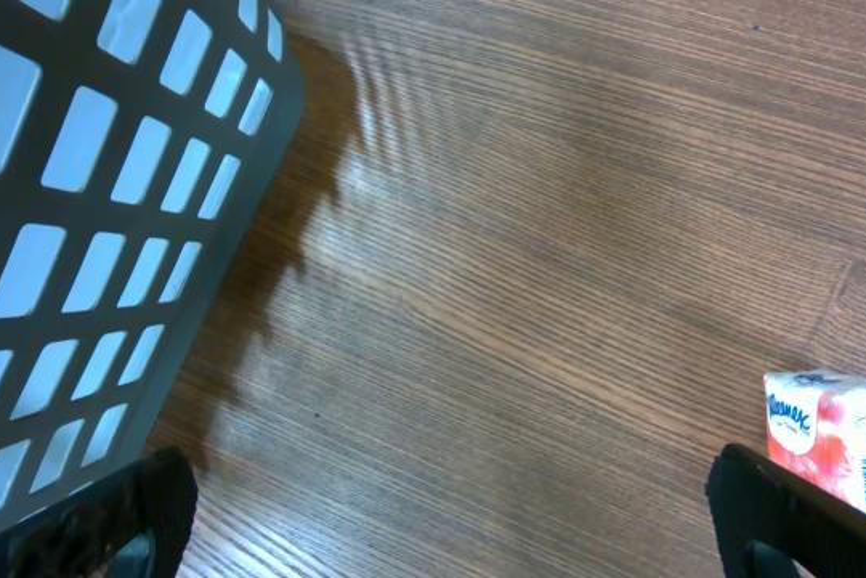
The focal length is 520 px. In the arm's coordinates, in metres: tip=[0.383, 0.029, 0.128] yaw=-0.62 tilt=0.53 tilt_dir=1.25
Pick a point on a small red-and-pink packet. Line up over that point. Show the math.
Small red-and-pink packet: at (850, 424)
Spot straight below the gripper: (505, 382)
Gap right in the image ~ 0.112 m
Gap up in the image ~ -0.004 m
Image right, in the arm's axes = (cos(yaw), sin(yaw)) = (cos(-0.62), sin(-0.62)) = (0.814, -0.581)
Image up, in the arm's axes = (-sin(yaw), cos(yaw)) = (0.581, 0.814)
Move = gap right * image right + gap up * image up = 0.112 * (0.814, -0.581) + (-0.004) * (0.581, 0.814) = (0.089, -0.068) m
New position = tip + move = (0.383, 0.029) + (0.089, -0.068) = (0.472, -0.039) m
Distance to move = sqrt(0.089**2 + (-0.068)**2) = 0.112 m
Lined up before the move (within 0.02 m)? 0.112 >= 0.02, so no
